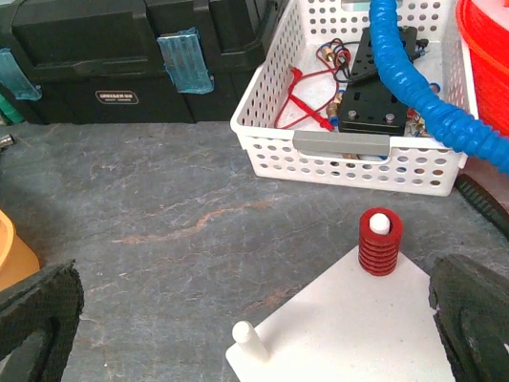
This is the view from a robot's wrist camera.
Input: Sideways distance, fingertips to the white perforated basket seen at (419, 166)? Measure in inches. Use signs: + is right.
Output: +5.8
Input: What's the approach-axis offset to the white perforated basket from the fingertips? Measure in inches.
Output: 8.2
